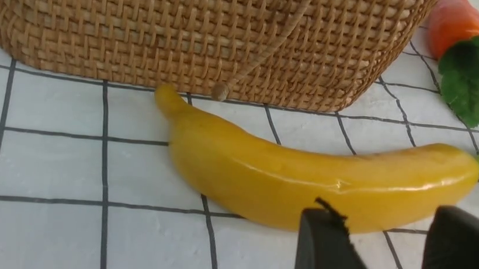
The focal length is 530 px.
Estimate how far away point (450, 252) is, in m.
0.104
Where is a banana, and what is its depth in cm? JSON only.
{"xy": [264, 180], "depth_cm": 22.5}
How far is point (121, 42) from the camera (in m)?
0.264
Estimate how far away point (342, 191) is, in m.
0.232
